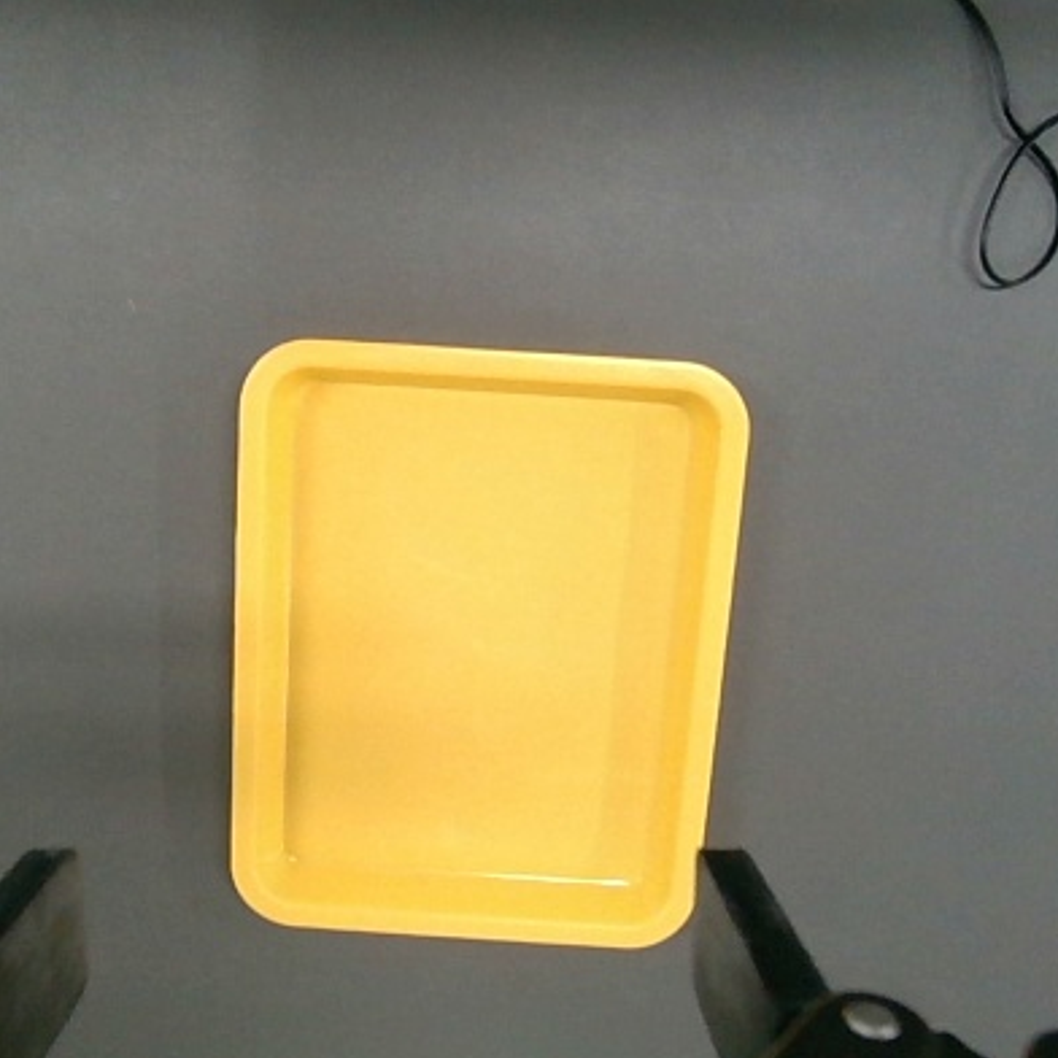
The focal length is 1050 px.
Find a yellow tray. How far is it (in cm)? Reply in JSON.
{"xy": [487, 535], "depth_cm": 57.9}
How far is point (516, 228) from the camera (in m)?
0.550
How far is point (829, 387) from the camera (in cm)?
56.0
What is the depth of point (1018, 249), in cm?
54.3
